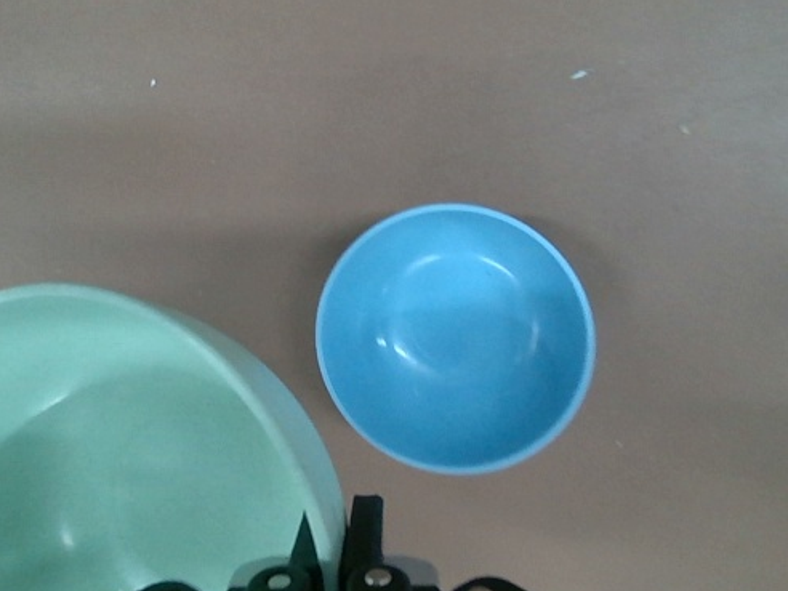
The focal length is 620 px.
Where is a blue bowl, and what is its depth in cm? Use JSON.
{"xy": [457, 325], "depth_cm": 33.5}
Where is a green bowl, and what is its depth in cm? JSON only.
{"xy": [80, 446], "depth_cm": 17.6}
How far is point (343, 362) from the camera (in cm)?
31.2
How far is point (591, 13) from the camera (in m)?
0.31
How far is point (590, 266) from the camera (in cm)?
33.1
